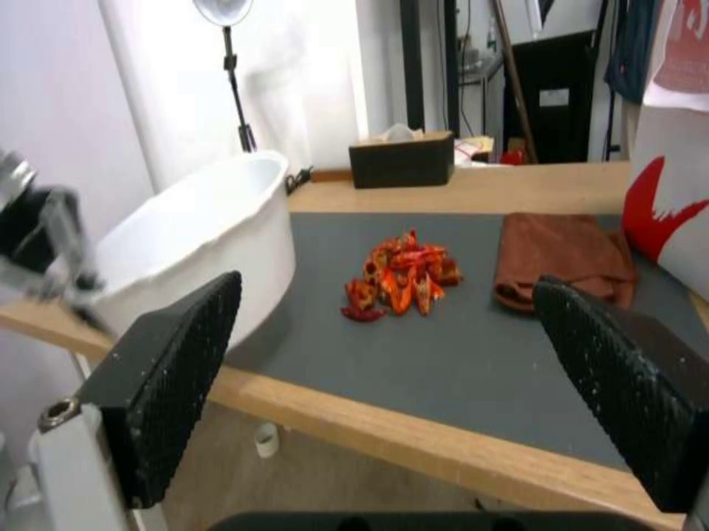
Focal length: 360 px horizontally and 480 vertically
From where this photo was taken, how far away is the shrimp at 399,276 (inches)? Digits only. 19.9
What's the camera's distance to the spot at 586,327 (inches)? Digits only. 3.7
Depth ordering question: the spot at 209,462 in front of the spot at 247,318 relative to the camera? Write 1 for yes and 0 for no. 0
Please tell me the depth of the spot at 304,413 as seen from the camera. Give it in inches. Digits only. 13.7
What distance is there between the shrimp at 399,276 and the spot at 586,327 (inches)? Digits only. 16.2
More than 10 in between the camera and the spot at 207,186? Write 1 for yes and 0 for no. 1
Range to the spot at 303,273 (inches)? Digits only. 22.8
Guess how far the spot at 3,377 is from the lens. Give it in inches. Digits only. 37.0
